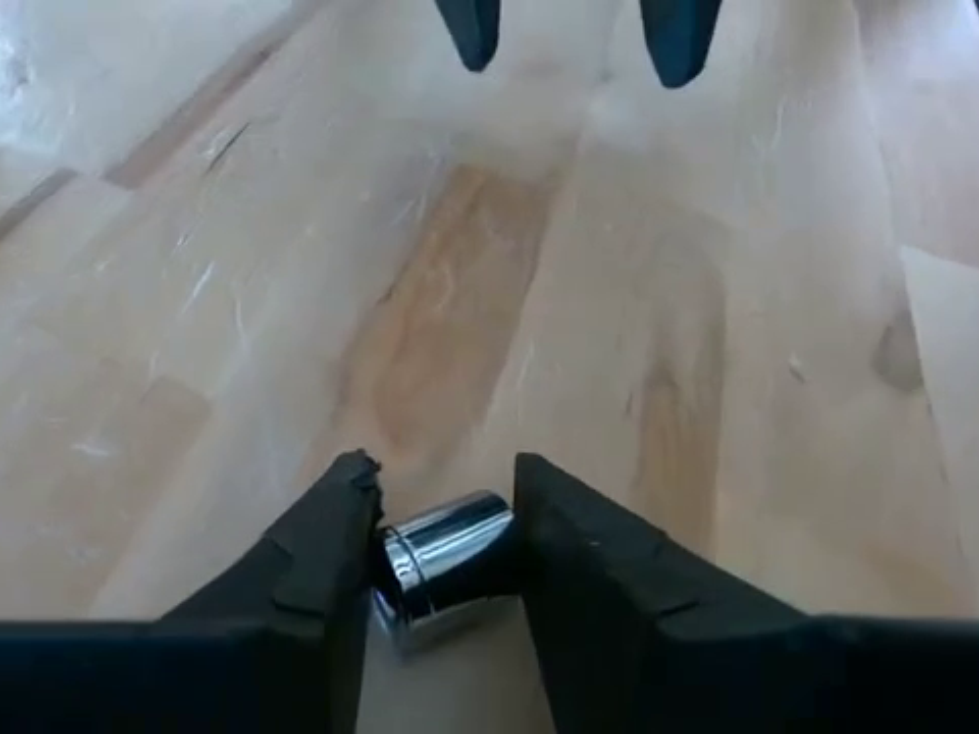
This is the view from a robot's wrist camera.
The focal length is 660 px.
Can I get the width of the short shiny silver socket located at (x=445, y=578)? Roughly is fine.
About 2cm, judging by the image.
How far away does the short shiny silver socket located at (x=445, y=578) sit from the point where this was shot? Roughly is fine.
The camera is 8cm from the short shiny silver socket located at (x=445, y=578).
